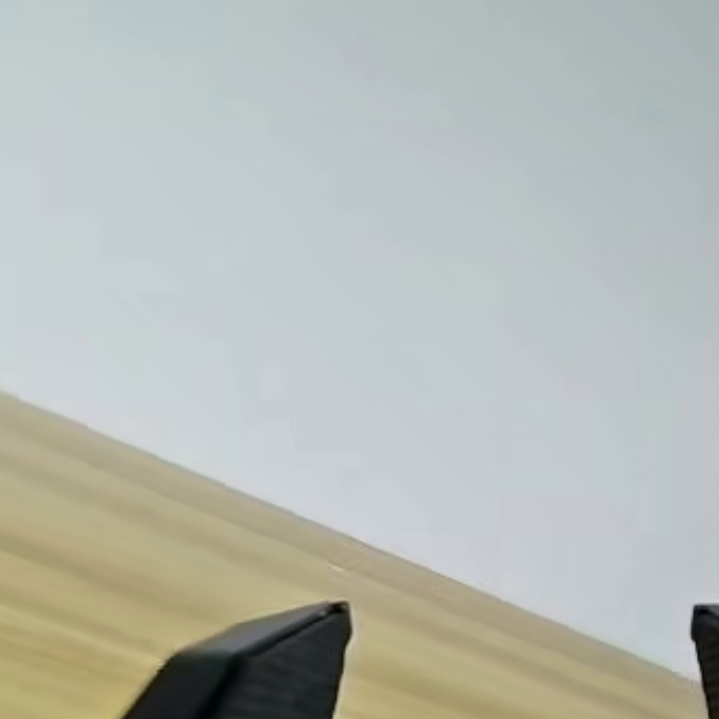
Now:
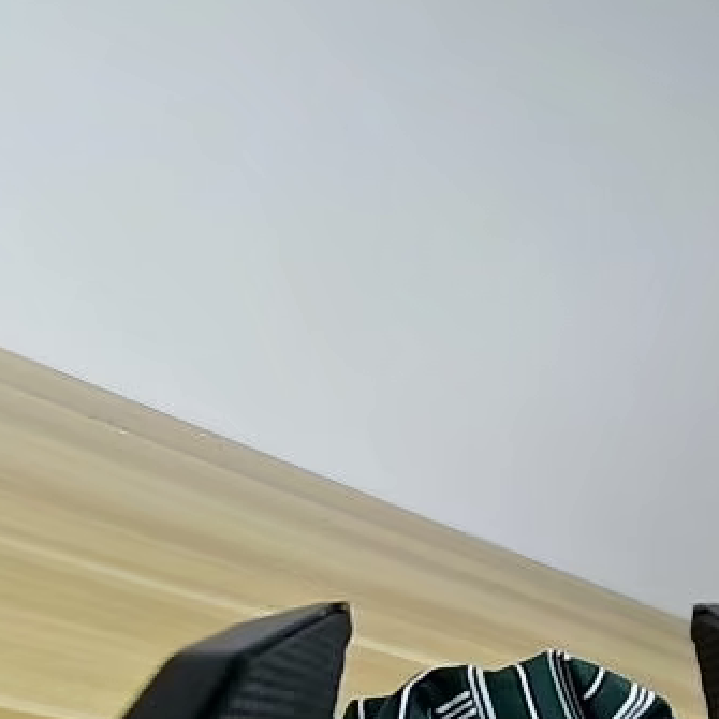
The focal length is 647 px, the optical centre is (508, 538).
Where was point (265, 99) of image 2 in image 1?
[466, 309]
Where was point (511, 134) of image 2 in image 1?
[677, 318]
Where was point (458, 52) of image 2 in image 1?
[632, 257]
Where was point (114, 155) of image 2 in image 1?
[342, 362]
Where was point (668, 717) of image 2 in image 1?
out of view
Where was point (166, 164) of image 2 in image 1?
[382, 366]
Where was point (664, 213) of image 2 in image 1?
out of view
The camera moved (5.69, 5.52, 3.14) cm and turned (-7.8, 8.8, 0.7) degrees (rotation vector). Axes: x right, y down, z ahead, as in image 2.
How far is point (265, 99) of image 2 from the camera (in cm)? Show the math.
Match in image 1: (466, 309)
Lens distortion: small
With the camera's turn undone = (466, 309) rotated by (7.8, -8.8, -0.7) degrees = (355, 198)
Disparity in y = 198 − 99 = 99 px
Pixels from centre = 198 − 538 = -340 px
Depth = (focal length × move down − pixels from centre × move ahead) / disparity = (647 × 5.52 − (-340) × 3.14) / 99 = (3571.44 − (-1067.6)) / 99 = 4639.04 / 99 = 46.9 cm
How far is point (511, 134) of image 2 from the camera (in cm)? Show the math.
Match in image 1: (677, 318)
Lens distortion: small
With the camera's turn undone = (677, 318) rotated by (7.8, -8.8, -0.7) degrees = (577, 221)
Disparity in y = 221 − 134 = 87 px
Pixels from centre = 221 − 538 = -317 px
Depth = (focal length × move down − pixels from centre × move ahead) / disparity = (647 × 5.52 − (-317) × 3.14) / 87 = (3571.44 − (-995.38)) / 87 = 4566.82 / 87 = 52.5 cm
